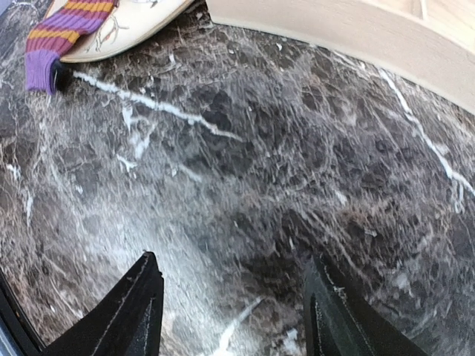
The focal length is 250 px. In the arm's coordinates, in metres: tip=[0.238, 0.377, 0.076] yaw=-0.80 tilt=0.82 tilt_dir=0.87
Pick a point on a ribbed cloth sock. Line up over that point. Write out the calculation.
Ribbed cloth sock: at (79, 18)
Where the gripper would land: (244, 253)
Offset right in the image ≈ -0.156 m
Offset up in the image ≈ 0.204 m
Image right, in the arm's axes = (cos(yaw), sin(yaw)) = (cos(-0.80), sin(-0.80)) = (0.697, -0.717)
Image up, in the arm's axes = (-sin(yaw), cos(yaw)) = (0.717, 0.697)
Move = offset right × image right + offset up × image up = -0.156 × (0.697, -0.717) + 0.204 × (0.717, 0.697) = (0.038, 0.254) m
New position = tip + move = (0.238, 0.377) + (0.038, 0.254) = (0.276, 0.631) m
Length of the move = √(0.038² + 0.254²) = 0.257 m
Lined up before moving (within 0.02 m)? 0.257 ≥ 0.02, so no
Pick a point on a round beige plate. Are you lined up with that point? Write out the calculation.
Round beige plate: at (136, 20)
Where the gripper would land: (244, 253)
Offset right in the image ≈ -0.090 m
Offset up in the image ≈ 0.182 m
Image right, in the arm's axes = (cos(yaw), sin(yaw)) = (cos(-0.80), sin(-0.80)) = (0.697, -0.717)
Image up, in the arm's axes = (-sin(yaw), cos(yaw)) = (0.717, 0.697)
Move = offset right × image right + offset up × image up = -0.090 × (0.697, -0.717) + 0.182 × (0.717, 0.697) = (0.068, 0.191) m
New position = tip + move = (0.238, 0.377) + (0.068, 0.191) = (0.306, 0.568) m
Length of the move = √(0.068² + 0.191²) = 0.203 m
Lined up (within 0.02 m)? 0.203 ≥ 0.02, so no
